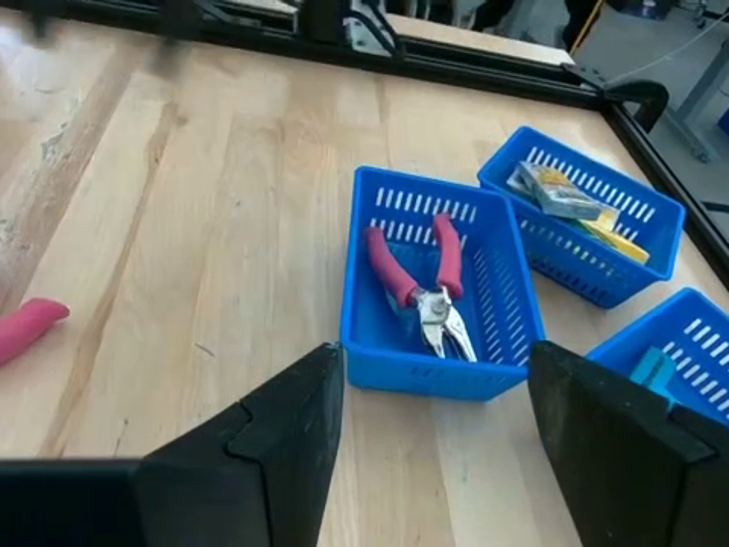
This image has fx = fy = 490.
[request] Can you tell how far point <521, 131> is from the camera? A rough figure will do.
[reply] Approximately 416 millimetres.
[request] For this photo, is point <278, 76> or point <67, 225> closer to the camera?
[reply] Point <67, 225>.
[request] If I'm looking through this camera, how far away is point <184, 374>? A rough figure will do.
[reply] Approximately 277 millimetres.
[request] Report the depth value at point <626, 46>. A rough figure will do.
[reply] Approximately 3551 millimetres.
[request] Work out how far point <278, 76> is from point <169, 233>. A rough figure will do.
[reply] Approximately 258 millimetres.
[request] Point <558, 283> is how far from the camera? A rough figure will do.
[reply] Approximately 384 millimetres.
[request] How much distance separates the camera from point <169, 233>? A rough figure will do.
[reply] Approximately 347 millimetres.
